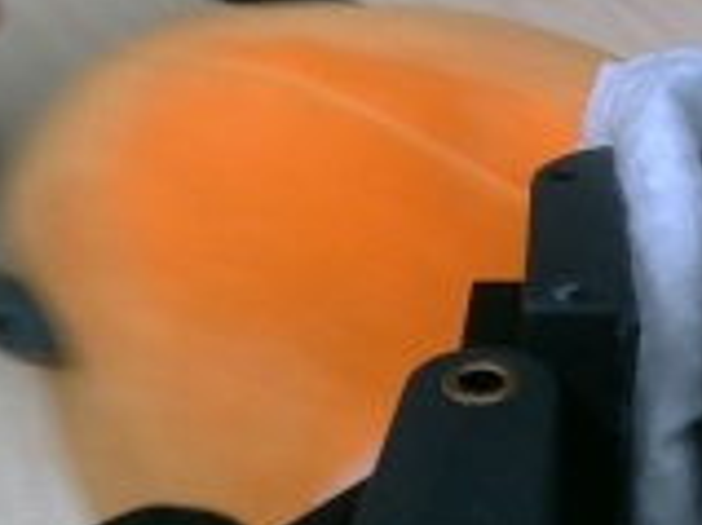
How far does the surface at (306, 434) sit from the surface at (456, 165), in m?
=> 0.034 m
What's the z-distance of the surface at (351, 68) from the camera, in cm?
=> 12.5 cm
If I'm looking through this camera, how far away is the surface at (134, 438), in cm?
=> 12.7 cm
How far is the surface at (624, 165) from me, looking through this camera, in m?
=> 0.093 m
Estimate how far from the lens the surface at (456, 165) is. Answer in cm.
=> 11.3 cm
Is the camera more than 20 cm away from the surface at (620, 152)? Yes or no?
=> no
